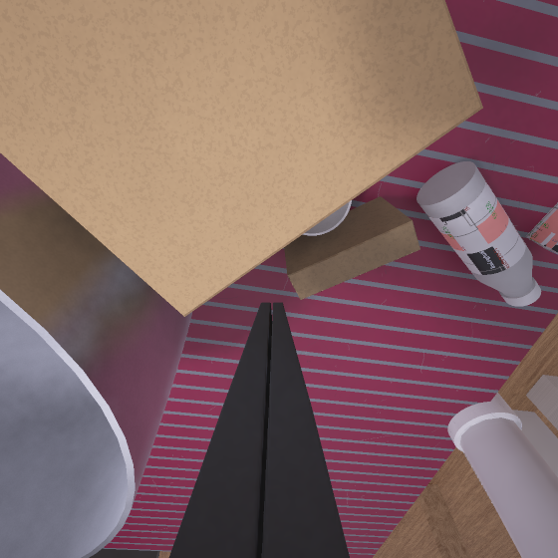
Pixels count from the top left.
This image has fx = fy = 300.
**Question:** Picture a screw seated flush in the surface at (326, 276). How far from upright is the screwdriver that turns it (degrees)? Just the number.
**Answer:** 0

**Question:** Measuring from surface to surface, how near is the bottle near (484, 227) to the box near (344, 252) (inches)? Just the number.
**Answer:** 0.9

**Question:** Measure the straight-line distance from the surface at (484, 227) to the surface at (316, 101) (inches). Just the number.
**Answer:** 9.4

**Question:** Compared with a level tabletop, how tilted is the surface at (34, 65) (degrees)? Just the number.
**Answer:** 0

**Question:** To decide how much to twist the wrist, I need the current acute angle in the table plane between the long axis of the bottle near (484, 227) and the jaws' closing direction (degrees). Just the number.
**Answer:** 47

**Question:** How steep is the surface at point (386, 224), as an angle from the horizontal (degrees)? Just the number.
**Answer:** 90

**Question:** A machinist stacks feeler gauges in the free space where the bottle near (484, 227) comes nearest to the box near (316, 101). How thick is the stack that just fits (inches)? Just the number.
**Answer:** 4.2

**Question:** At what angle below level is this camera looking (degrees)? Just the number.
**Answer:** 61

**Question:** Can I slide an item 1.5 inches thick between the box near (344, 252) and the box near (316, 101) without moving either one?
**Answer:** Yes

